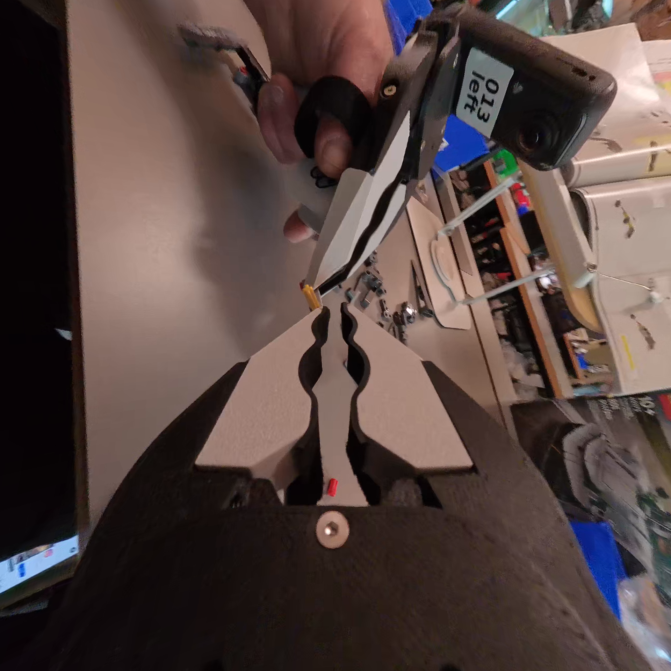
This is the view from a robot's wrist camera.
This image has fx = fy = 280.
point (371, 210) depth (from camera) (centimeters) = 15.3
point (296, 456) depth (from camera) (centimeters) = 6.9
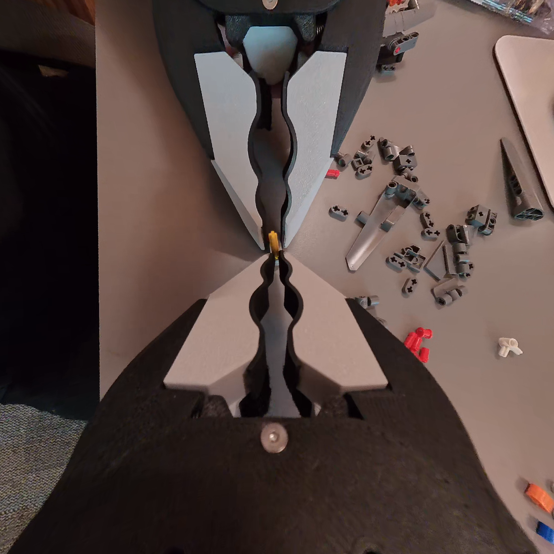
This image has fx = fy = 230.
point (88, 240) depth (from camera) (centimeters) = 22.9
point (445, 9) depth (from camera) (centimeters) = 25.5
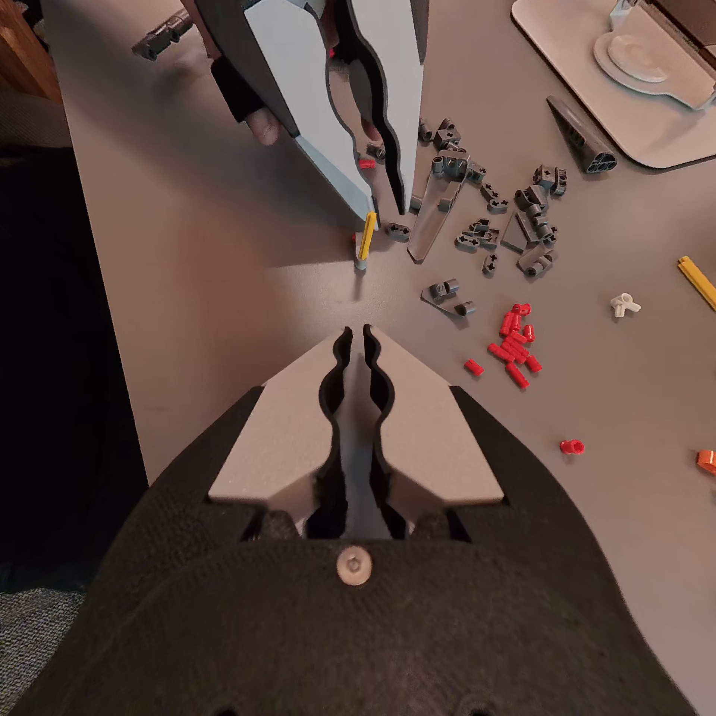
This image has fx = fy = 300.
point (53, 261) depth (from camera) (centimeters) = 21.8
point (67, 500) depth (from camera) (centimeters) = 25.0
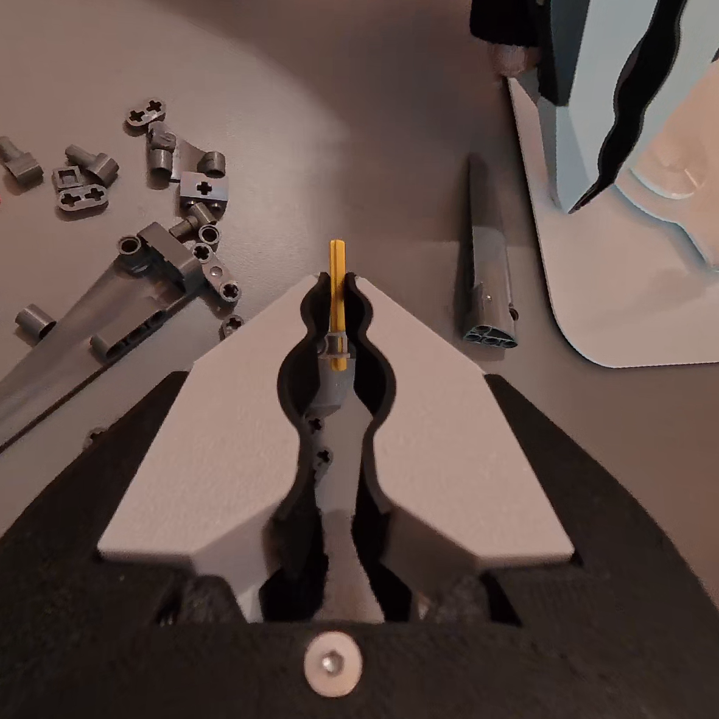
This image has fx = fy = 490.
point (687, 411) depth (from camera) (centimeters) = 23.8
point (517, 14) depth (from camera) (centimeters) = 16.3
